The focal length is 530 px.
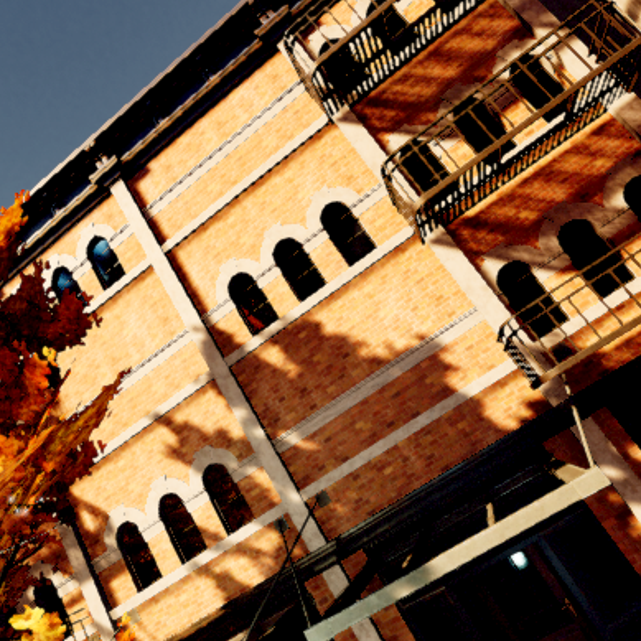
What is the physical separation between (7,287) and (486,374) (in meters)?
9.38

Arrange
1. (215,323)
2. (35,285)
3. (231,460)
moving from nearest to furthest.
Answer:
(35,285) < (231,460) < (215,323)

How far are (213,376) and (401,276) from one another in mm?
3471

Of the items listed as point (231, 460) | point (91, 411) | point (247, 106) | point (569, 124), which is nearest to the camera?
point (91, 411)

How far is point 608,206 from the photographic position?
25.0 feet

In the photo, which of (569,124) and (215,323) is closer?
(569,124)

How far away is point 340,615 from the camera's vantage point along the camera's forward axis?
471 cm

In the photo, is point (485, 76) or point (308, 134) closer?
point (485, 76)

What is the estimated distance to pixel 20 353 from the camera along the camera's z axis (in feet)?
21.1

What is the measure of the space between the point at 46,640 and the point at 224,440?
432cm

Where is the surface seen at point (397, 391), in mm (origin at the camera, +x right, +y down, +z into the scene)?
(1146, 1085, 7923)

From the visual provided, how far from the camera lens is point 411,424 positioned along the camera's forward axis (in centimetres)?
769

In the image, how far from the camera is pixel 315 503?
7747mm

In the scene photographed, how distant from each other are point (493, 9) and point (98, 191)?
7.52 meters

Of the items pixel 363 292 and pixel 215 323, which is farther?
pixel 215 323

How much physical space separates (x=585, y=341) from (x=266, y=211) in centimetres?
532

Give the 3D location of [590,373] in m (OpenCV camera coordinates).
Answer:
(3.60, 0.73, 7.27)

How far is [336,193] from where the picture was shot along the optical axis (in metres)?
8.83

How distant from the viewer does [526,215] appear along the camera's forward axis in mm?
7935

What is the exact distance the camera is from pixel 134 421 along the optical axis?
909cm

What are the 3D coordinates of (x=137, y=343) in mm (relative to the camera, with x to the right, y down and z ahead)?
(-3332, 440, 9381)

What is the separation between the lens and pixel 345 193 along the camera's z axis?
28.8ft

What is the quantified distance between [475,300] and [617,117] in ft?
10.4
